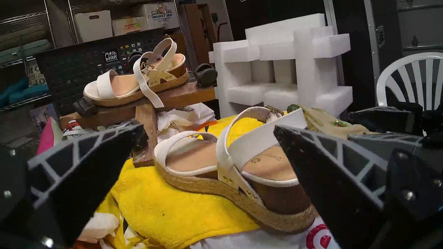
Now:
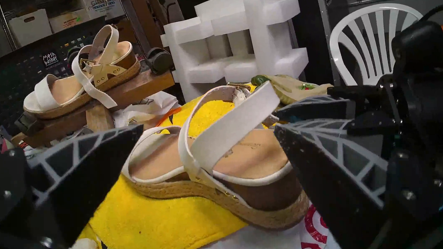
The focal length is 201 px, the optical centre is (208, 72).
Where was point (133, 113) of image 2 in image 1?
[174, 117]
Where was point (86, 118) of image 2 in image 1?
[136, 112]
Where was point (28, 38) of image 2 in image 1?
[90, 33]
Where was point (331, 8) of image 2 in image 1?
[384, 50]
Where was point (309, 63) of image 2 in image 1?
[353, 104]
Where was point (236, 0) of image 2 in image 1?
[287, 29]
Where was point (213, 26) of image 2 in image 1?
[260, 51]
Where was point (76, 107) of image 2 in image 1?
[129, 102]
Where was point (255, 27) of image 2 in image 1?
[302, 59]
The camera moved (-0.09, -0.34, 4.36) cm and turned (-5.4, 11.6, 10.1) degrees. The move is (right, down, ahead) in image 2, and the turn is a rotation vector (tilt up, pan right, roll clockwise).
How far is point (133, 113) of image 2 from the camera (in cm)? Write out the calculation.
Match in image 1: (174, 117)
Lens distortion: small
Without the rotation = (174, 117) rotated by (5.4, -11.6, -10.1) degrees = (139, 108)
Disparity in x = 139 - 133 = 6 px, too small to triangulate
Estimated depth ≈ 40.1 cm
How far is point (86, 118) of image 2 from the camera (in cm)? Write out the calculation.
Match in image 1: (136, 112)
Lens distortion: too large to triangulate
Estimated depth ≈ 35.9 cm
